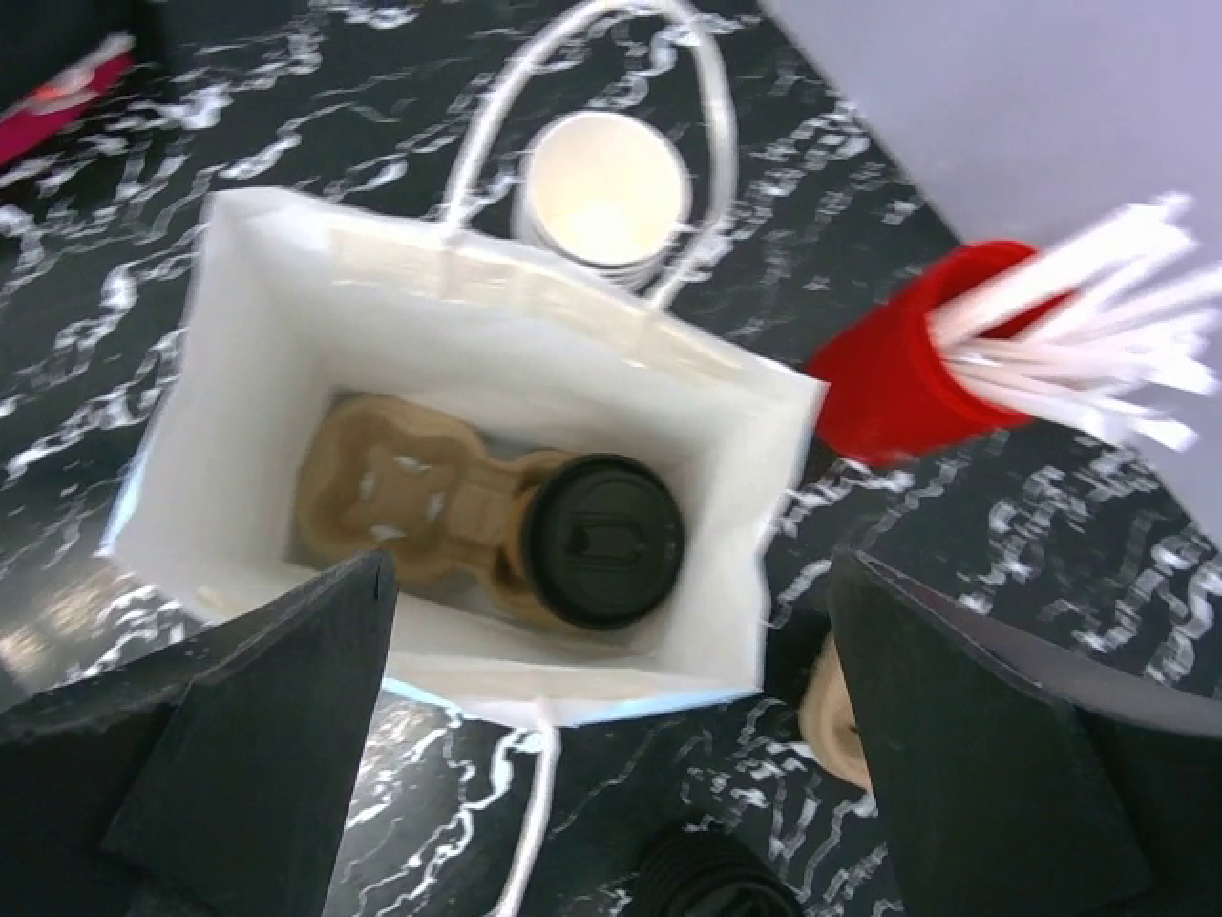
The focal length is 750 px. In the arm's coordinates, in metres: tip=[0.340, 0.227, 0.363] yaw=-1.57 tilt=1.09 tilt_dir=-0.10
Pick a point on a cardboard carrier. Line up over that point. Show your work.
Cardboard carrier: at (411, 493)
Spot straight below the gripper: (520, 606)
Offset right in the picture ≈ -0.070 m
Offset up in the picture ≈ 0.073 m
Picture right, in the arm's axes = (cos(yaw), sin(yaw)) = (cos(-1.57), sin(-1.57)) = (0.001, -1.000)
Picture up, in the arm's axes = (-sin(yaw), cos(yaw)) = (1.000, 0.001)
Move = offset right × picture right + offset up × picture up = -0.070 × (0.001, -1.000) + 0.073 × (1.000, 0.001) = (0.073, 0.070) m
Target = tip + move = (0.340, 0.227) + (0.073, 0.070) = (0.413, 0.297) m
Length of the move = √(0.073² + 0.070²) = 0.101 m
Lined up already (within 0.02 m)? 0.101 ≥ 0.02, so no
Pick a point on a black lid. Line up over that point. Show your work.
Black lid: at (604, 541)
Spot straight below the gripper: (520, 606)
Offset right in the picture ≈ 0.035 m
Offset up in the picture ≈ 0.029 m
Picture right, in the arm's axes = (cos(yaw), sin(yaw)) = (cos(-1.57), sin(-1.57)) = (0.001, -1.000)
Picture up, in the arm's axes = (-sin(yaw), cos(yaw)) = (1.000, 0.001)
Move = offset right × picture right + offset up × picture up = 0.035 × (0.001, -1.000) + 0.029 × (1.000, 0.001) = (0.029, -0.035) m
Target = tip + move = (0.340, 0.227) + (0.029, -0.035) = (0.369, 0.192) m
Length of the move = √(0.029² + (-0.035)²) = 0.045 m
Lined up already (within 0.02 m)? 0.045 ≥ 0.02, so no
